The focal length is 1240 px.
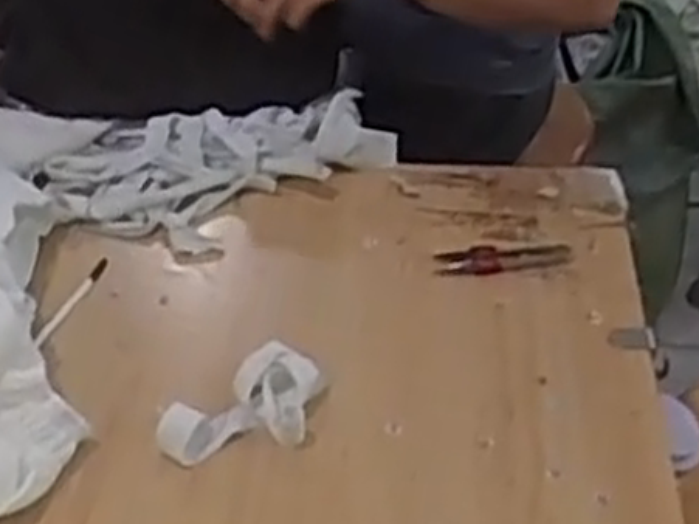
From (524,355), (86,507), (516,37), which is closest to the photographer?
(86,507)

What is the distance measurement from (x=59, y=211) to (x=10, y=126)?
0.103 meters

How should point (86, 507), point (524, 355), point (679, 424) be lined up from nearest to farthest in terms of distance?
point (86, 507) → point (524, 355) → point (679, 424)

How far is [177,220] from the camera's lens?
95.3cm

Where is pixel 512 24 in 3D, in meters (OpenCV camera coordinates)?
(0.146, -0.214, 1.114)

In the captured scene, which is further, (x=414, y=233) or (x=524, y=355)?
(x=414, y=233)

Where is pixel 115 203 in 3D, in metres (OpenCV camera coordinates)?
(-0.184, -0.046, 0.968)

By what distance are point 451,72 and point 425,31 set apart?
0.061m

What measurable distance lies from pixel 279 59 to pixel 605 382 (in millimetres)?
475

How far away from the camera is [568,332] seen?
0.874 meters

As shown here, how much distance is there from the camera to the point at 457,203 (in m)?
0.978

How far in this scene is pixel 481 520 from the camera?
751 millimetres

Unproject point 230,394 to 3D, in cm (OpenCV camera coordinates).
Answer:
(-8.0, 8.9, 83.3)

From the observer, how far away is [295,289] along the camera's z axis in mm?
895

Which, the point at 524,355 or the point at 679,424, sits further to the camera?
the point at 679,424

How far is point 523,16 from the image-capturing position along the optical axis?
1.100m

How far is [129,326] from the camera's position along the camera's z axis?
0.863 metres

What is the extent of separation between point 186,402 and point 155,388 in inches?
0.87

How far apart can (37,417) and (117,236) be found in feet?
0.720

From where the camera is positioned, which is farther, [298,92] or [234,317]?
[298,92]

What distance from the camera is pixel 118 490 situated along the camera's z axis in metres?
0.761

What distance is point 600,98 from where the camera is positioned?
1.919 m

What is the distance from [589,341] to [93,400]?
33.8cm
